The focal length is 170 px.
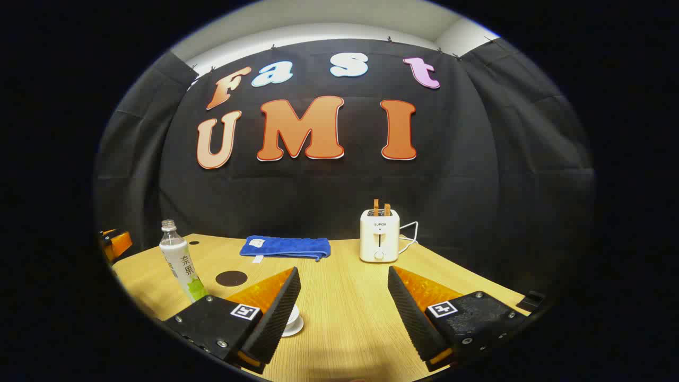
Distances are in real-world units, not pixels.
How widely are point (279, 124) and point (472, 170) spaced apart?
941mm

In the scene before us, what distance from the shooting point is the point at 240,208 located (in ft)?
2.311

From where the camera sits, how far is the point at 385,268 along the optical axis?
48.1 centimetres

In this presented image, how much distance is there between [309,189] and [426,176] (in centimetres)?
54.6

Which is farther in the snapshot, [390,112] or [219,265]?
[390,112]

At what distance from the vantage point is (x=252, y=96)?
63.7 cm

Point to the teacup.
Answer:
(293,318)

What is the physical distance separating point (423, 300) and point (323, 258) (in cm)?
55.2

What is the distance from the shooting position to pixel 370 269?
0.477 metres

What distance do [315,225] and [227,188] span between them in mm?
470

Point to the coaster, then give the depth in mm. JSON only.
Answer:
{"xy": [231, 278], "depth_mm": 369}

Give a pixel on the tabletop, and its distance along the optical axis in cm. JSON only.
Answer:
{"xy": [339, 297], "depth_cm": 33.3}

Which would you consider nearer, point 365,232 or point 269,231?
point 365,232

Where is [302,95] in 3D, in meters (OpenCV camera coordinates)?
(-0.172, -0.524, 0.646)

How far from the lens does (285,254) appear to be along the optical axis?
0.570 metres

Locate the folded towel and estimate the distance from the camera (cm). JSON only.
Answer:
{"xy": [285, 247], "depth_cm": 60.7}

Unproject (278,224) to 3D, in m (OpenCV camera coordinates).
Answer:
(-0.277, 0.145, 0.726)

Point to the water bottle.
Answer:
(180, 260)

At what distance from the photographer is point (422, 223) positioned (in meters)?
0.782

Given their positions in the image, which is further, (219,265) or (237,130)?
(237,130)

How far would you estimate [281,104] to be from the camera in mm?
635

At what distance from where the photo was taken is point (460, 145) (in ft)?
2.242

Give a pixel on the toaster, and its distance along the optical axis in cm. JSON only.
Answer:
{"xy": [379, 235], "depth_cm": 50.3}
